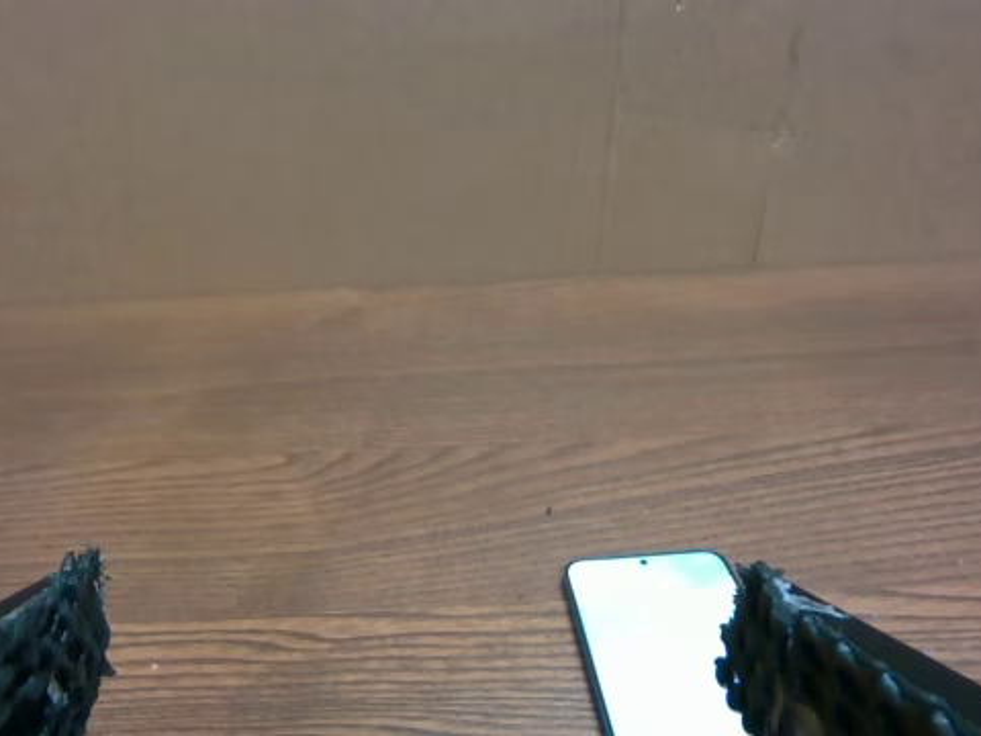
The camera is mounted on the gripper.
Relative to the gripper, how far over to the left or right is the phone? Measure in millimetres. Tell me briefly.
Looks like 101 mm to the right.
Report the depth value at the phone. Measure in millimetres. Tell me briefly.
The depth is 290 mm.
